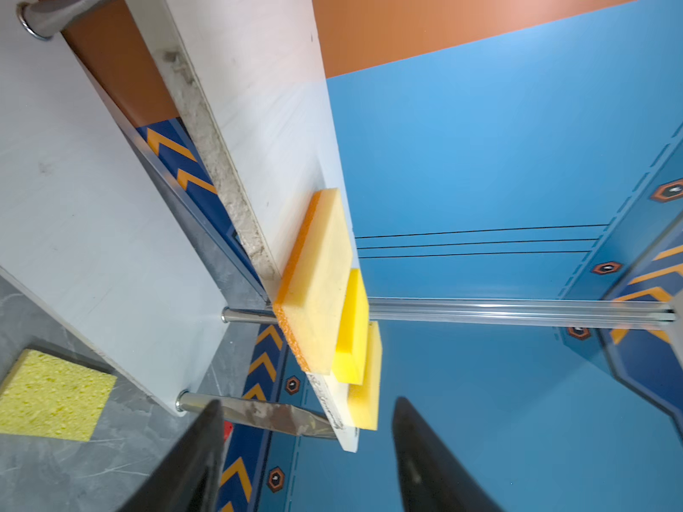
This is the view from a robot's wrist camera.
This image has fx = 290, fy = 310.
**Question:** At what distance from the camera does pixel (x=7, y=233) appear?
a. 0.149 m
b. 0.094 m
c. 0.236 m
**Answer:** c.

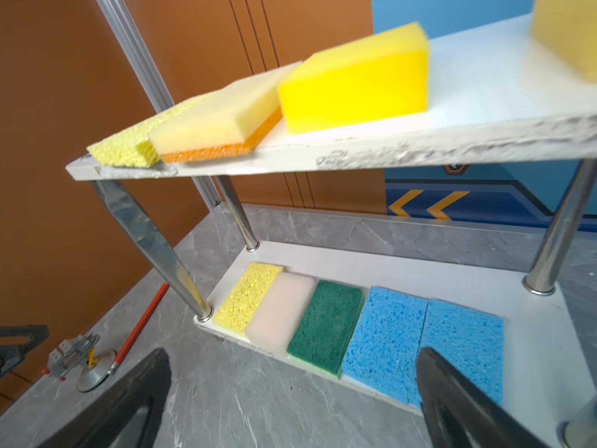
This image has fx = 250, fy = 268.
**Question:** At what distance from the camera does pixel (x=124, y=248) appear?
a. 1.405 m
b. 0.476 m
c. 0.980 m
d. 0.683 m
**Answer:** d.

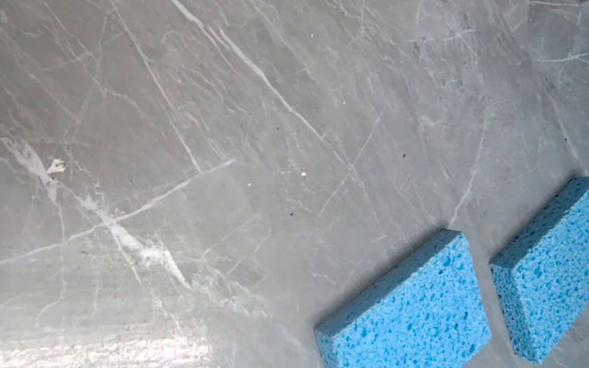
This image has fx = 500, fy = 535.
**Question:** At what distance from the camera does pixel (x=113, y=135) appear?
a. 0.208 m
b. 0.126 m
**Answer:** a.

